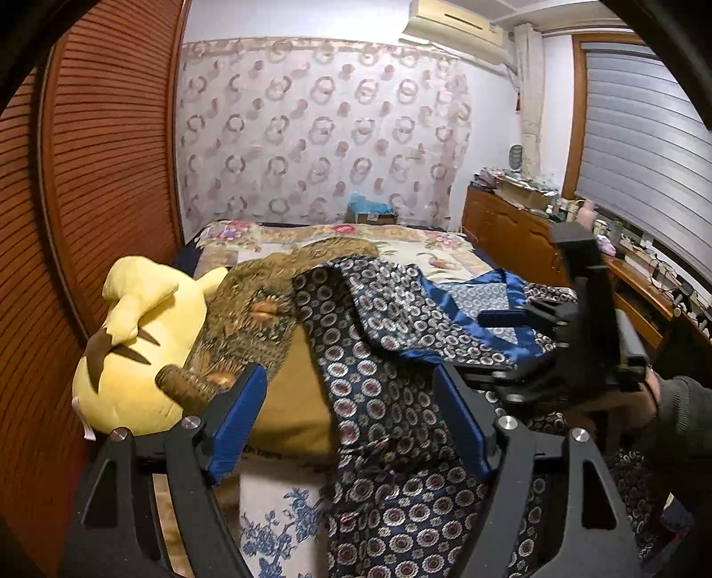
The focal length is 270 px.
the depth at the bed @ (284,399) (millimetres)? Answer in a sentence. The bed @ (284,399) is at a depth of 169 millimetres.
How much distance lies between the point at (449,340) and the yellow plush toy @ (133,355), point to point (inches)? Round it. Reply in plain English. Straight-line distance, the point at (449,340) to the yellow plush toy @ (133,355): 17 inches.
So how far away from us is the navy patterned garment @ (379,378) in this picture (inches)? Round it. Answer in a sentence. Measured from the camera, the navy patterned garment @ (379,378) is 8 inches away.
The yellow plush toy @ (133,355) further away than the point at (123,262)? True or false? false
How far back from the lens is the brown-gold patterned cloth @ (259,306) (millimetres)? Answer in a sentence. The camera is separated from the brown-gold patterned cloth @ (259,306) by 269 millimetres.
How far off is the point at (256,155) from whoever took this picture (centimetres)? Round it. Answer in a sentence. The point at (256,155) lies at roughly 162 centimetres from the camera.
